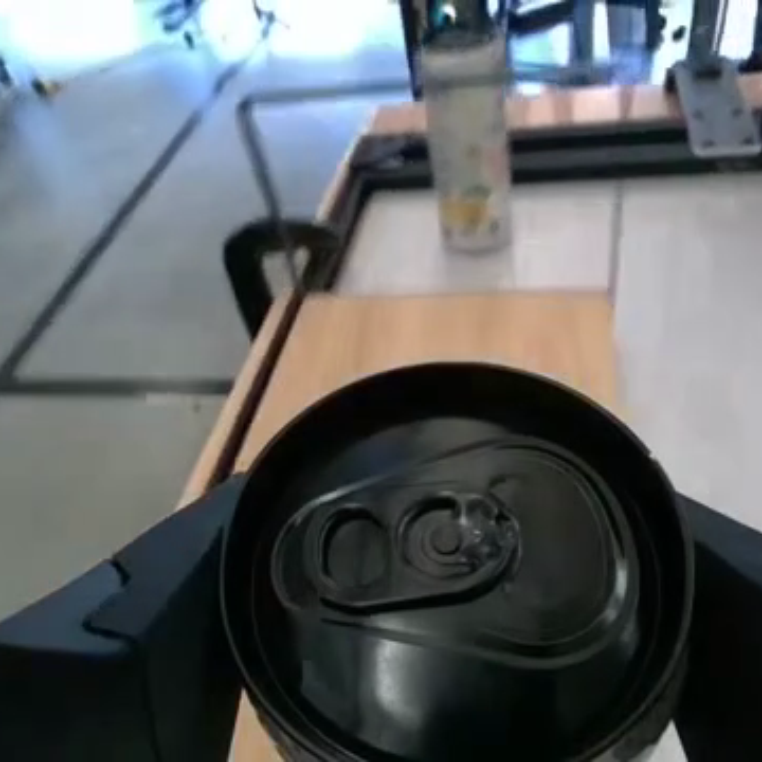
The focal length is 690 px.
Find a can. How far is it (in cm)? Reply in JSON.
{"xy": [462, 51], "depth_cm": 43.8}
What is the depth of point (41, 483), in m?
1.38
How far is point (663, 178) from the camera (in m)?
0.59
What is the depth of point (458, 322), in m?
0.41
